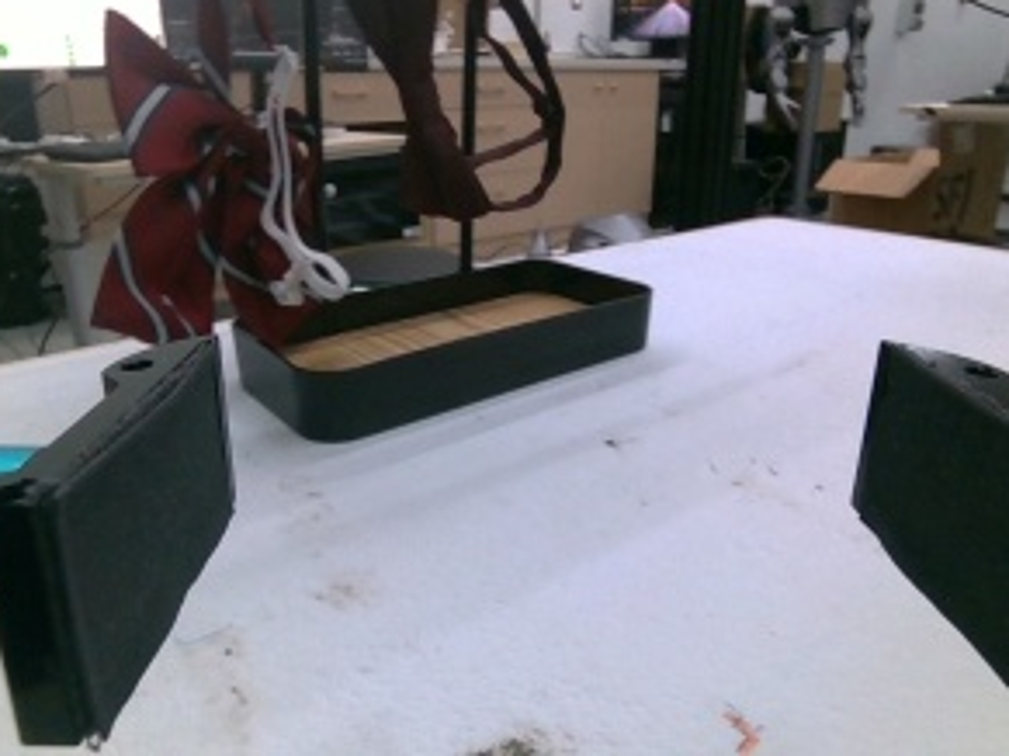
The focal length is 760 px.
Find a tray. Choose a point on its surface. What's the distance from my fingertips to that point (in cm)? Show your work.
Where the fingertips would meet: pixel (532, 388), depth ≈ 11.4 cm
Tray: pixel (487, 341), depth ≈ 32.4 cm
Forward = object depth - fingertip depth = 32.4 - 11.4 = 21.0 cm
Right of the fingertips ≈ -0.2 cm
Down from the fingertips ≈ -0.6 cm
Straight-line distance = sqrt(forward^2 + right^2 + down^2) = sqrt(21.0^2 + (-0.2)^2 + (-0.6)^2) = 21.0 cm
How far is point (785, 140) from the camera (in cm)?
356.7
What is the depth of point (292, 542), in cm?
23.2
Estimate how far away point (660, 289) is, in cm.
49.9
